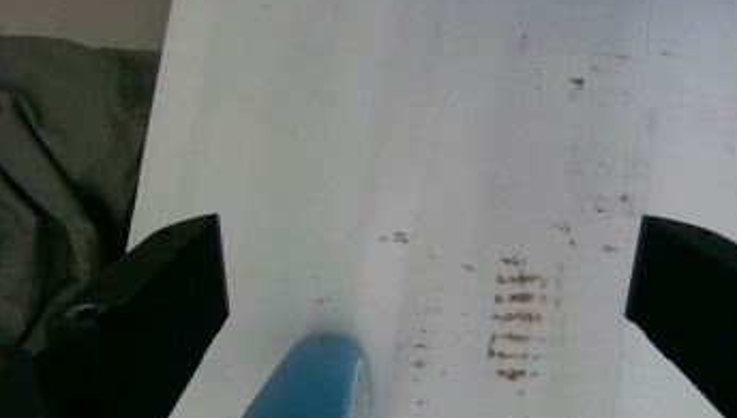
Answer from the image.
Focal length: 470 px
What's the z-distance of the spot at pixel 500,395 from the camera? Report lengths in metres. 0.270
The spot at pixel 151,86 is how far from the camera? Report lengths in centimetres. 39.7
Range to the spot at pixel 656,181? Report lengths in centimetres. 27.4
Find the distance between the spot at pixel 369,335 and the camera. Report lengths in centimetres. 27.6
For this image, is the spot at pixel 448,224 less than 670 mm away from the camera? yes
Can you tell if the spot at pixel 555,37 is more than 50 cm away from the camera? no
